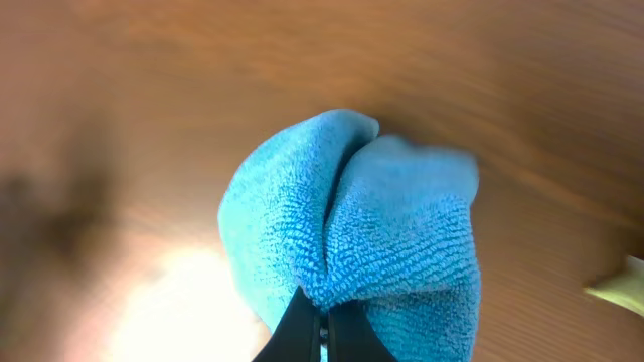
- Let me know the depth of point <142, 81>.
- 34.1 cm
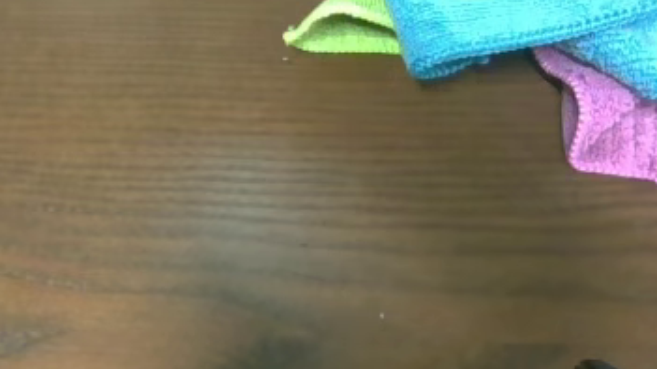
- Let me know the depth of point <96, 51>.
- 23.7 cm
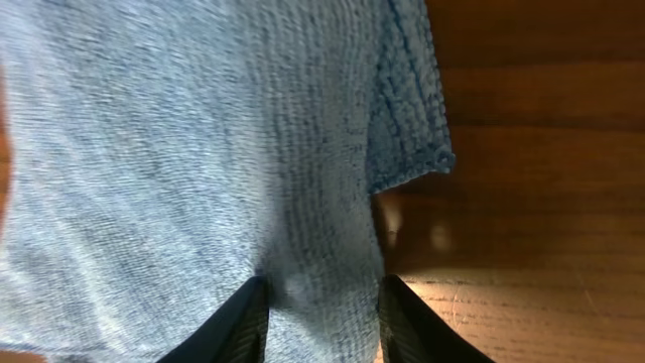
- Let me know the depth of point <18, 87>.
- 9.8 cm
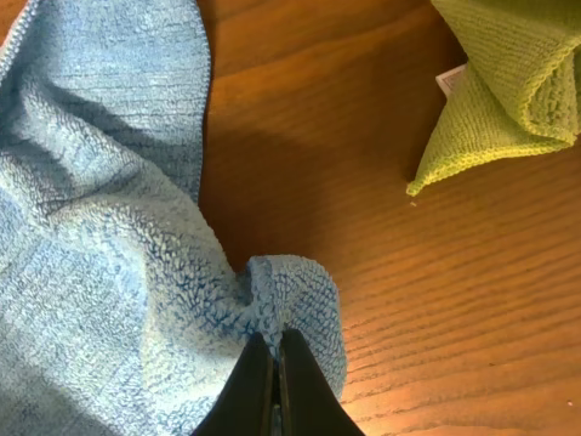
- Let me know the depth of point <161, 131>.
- 19.2 cm
